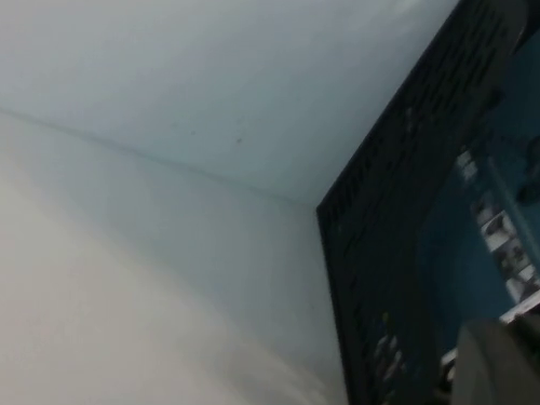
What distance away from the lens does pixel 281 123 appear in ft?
1.958

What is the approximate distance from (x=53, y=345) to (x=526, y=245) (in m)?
0.320

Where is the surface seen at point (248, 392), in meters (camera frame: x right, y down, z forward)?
(-0.015, 0.139, 0.480)

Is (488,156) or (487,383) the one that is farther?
(488,156)

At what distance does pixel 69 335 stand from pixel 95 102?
0.698ft

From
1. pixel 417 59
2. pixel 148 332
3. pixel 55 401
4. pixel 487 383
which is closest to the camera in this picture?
pixel 487 383

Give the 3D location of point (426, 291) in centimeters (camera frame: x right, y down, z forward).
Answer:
(12.0, 6.8, 50.9)

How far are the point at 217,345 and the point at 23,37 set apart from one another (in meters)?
0.285

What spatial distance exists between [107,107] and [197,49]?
0.319ft

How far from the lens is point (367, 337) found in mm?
526

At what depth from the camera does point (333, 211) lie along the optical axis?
0.642 m

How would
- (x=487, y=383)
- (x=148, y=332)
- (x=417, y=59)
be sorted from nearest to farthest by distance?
1. (x=487, y=383)
2. (x=148, y=332)
3. (x=417, y=59)

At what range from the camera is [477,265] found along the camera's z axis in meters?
0.474

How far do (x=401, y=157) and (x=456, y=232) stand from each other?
86 mm

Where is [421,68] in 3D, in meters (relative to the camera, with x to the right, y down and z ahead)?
(0.130, -0.115, 0.563)

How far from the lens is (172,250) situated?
1.802 ft

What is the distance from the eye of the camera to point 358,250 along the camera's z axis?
577 millimetres

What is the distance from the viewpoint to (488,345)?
99 mm

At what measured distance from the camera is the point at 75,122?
575 millimetres

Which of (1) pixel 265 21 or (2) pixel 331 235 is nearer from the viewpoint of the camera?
(1) pixel 265 21

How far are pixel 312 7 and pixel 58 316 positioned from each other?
0.304 metres

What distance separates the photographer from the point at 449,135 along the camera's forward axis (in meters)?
0.500
